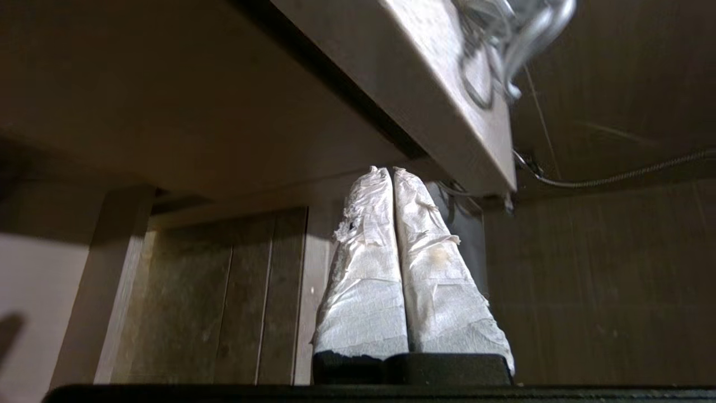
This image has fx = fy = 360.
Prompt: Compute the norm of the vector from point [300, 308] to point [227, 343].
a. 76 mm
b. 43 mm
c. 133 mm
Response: c.

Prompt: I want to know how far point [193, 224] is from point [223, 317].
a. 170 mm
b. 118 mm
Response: a.

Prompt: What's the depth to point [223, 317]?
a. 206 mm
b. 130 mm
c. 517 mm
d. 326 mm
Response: c.

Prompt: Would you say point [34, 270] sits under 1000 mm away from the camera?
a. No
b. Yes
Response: b.

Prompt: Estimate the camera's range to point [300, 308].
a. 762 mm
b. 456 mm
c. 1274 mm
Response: b.

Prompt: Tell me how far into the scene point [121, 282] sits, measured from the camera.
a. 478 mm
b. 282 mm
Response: a.

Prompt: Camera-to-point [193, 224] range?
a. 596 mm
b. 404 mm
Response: a.

